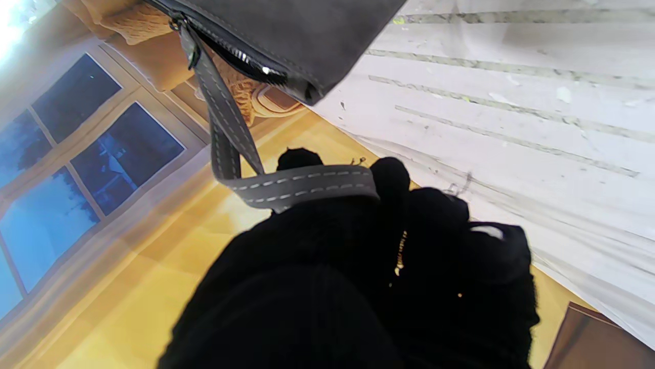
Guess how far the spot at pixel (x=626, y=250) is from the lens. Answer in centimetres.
29.7 centimetres
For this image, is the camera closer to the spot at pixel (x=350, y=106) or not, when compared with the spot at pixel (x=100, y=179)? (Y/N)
Y
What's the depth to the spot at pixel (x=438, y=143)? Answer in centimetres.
38.9 centimetres
